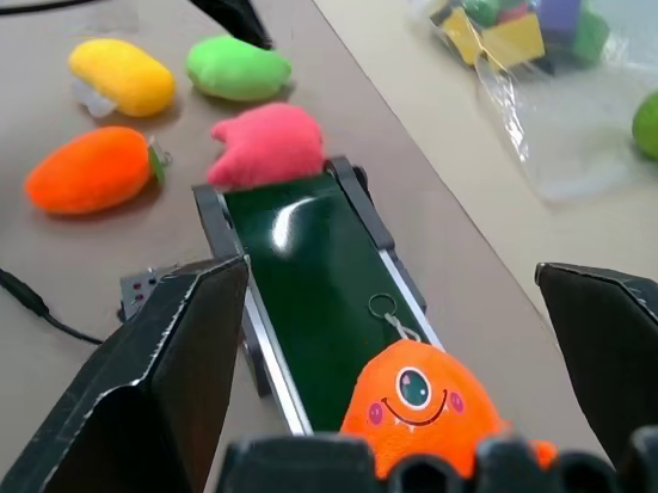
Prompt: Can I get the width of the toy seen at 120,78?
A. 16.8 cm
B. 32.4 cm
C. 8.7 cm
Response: C

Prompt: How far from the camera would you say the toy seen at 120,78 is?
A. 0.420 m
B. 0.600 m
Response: A

